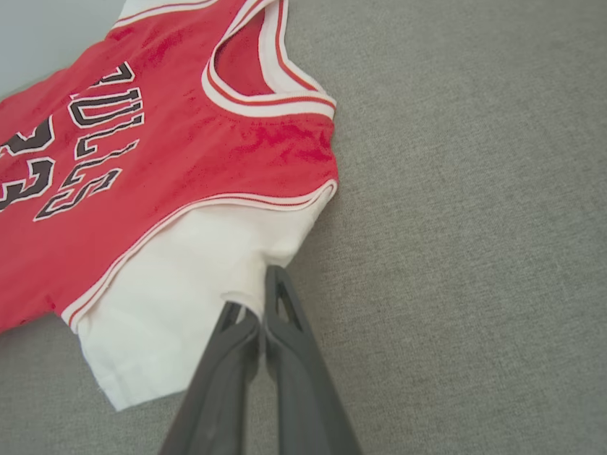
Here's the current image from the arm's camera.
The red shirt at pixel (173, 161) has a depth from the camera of twenty-three centimetres.
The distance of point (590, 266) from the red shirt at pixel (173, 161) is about twenty-four centimetres.
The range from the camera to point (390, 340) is eighteen centimetres.
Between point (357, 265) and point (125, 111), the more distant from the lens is point (125, 111).
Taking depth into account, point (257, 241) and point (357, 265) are six centimetres apart.
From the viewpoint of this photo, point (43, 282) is twenty centimetres away.
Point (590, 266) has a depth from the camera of eighteen centimetres.
